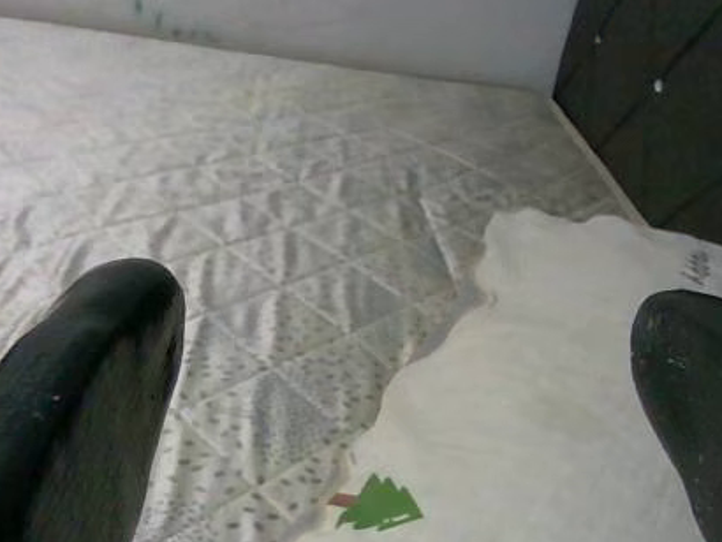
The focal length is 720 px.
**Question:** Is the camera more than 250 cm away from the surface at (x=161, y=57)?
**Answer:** No

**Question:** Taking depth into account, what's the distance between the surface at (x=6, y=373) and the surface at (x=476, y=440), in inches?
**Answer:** Around 14.3 in.

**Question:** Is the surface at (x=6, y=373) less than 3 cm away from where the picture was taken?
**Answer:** No

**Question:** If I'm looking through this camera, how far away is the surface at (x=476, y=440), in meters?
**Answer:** Its depth is about 0.409 m.

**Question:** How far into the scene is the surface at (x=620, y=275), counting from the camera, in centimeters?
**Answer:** The camera is 55.7 cm from the surface at (x=620, y=275).

